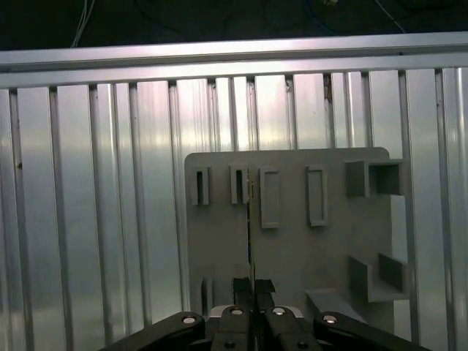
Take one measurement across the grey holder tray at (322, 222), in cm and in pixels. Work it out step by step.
Actual size ≈ 20.4 cm
Edges: (188, 239), (390, 239)
Size in the image = 390 - 188 = 202 px
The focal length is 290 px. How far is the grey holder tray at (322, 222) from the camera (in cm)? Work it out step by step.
Distance from the camera = focal length · actual size / size in the image = 290 · 20.4 / 202 = 29.3 cm
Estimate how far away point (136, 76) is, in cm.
29.1
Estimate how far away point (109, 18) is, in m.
1.124
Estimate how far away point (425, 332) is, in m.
0.301
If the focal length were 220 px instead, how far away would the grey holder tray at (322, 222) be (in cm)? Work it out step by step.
Distance from the camera = focal length · actual size / size in the image = 220 · 20.4 / 202 = 22.2 cm
